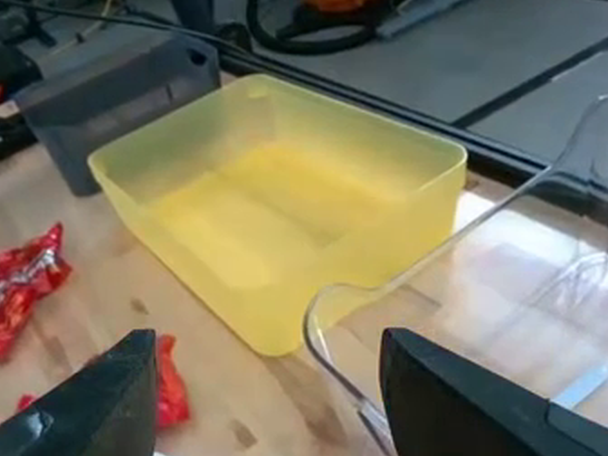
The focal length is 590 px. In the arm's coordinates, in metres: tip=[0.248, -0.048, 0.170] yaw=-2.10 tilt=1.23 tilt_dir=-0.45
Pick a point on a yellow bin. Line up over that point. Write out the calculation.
Yellow bin: pixel (286, 194)
Going straight down, the gripper lands: below the picture
Gap right in the picture ≈ -0.004 m
Gap up in the picture ≈ 0.321 m
Picture right, in the arm's axes = (cos(yaw), sin(yaw)) = (cos(-2.10), sin(-2.10)) = (-0.505, -0.863)
Picture up, in the arm's axes = (-sin(yaw), cos(yaw)) = (0.863, -0.505)
Move = gap right × picture right + gap up × picture up = -0.004 × (-0.505, -0.863) + 0.321 × (0.863, -0.505) = (0.279, -0.159) m
Goal = tip + move = (0.248, -0.048) + (0.279, -0.159) = (0.527, -0.207) m
Length of the move = √(0.279² + (-0.159)²) = 0.321 m
Lined up before the move (within 0.02 m)? 0.321 ≥ 0.02, so no
